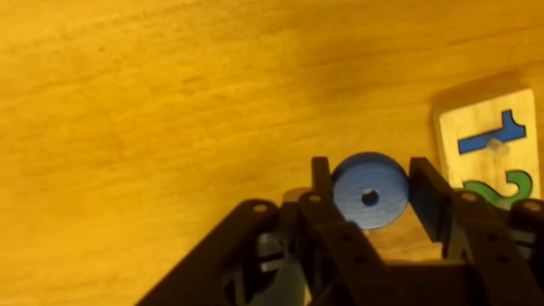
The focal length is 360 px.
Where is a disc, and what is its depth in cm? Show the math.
Location: (355, 196)
Opposite edges: (371, 152), (371, 229)
Size in the image = 229 - 152 = 77 px
Physical size ≈ 3.3 cm
Depth = focal length · physical size / size in the image = 360 · 3.3 / 77 = 15.4 cm
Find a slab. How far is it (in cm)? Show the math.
Location: (473, 168)
Opposite edges: (439, 158), (537, 146)
Size in the image = √((537 - 439)² + (158 - 146)²) = 99 px
Physical size ≈ 5.5 cm
Depth = focal length · physical size / size in the image = 360 · 5.5 / 99 = 20.0 cm
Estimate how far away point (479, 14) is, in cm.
19.3
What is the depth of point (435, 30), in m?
0.195
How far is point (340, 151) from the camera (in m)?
0.217
